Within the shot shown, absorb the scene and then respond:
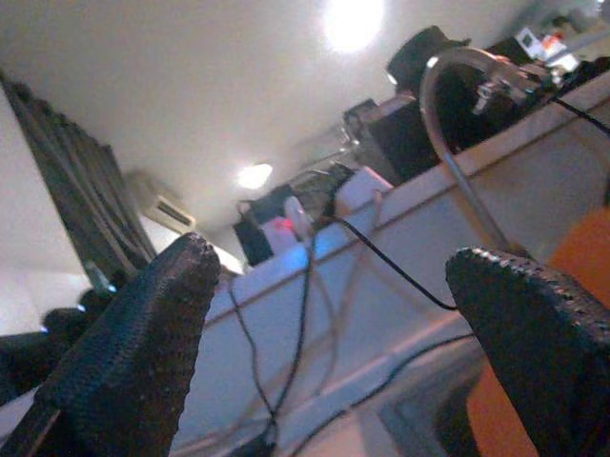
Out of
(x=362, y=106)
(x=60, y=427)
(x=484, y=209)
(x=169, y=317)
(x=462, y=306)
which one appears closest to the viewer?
(x=60, y=427)

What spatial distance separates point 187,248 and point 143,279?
0.014m

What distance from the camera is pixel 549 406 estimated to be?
6.7cm

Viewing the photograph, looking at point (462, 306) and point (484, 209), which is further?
point (484, 209)

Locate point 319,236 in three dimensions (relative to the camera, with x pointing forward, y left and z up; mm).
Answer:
(572, -18, -8)

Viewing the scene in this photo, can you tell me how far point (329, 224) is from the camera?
576 mm

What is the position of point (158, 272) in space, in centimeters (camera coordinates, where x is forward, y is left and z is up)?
(7.9, 3.0, -0.9)

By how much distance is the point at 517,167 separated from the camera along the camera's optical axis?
1.974ft

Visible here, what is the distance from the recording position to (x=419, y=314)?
563mm

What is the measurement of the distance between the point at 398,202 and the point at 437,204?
0.061 m

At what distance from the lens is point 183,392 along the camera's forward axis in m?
0.079

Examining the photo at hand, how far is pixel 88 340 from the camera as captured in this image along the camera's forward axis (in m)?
0.064

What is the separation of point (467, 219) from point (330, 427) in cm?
35.1

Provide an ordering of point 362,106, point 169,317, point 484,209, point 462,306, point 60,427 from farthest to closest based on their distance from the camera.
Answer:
1. point 362,106
2. point 484,209
3. point 462,306
4. point 169,317
5. point 60,427

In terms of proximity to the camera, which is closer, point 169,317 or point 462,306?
point 169,317

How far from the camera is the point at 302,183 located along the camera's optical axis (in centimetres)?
62.8

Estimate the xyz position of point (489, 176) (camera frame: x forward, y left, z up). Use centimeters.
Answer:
(59.9, -28.4, 8.5)

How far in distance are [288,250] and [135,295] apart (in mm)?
496

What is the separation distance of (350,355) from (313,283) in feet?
0.381

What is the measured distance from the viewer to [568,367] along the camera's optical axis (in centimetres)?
6.3

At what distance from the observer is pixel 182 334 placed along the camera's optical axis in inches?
3.08

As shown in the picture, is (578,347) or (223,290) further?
(223,290)

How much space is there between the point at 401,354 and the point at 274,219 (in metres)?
0.281
